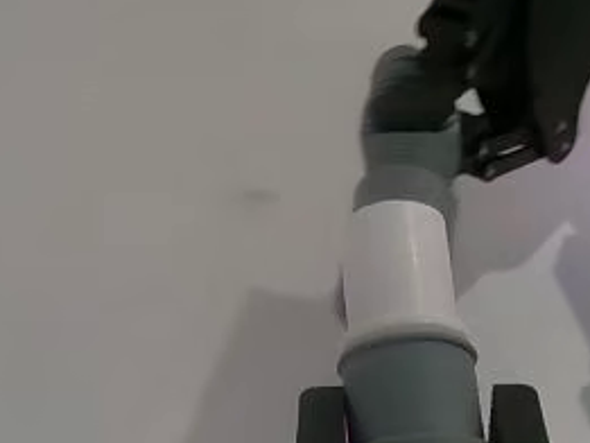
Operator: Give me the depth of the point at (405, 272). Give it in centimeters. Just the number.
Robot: 17.8
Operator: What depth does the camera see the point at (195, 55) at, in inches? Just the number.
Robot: 18.7
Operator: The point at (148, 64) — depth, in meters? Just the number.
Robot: 0.467
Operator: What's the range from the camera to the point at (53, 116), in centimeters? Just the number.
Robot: 43.4
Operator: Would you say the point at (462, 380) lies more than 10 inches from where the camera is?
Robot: nope
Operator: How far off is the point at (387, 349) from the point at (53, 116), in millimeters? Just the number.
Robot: 303
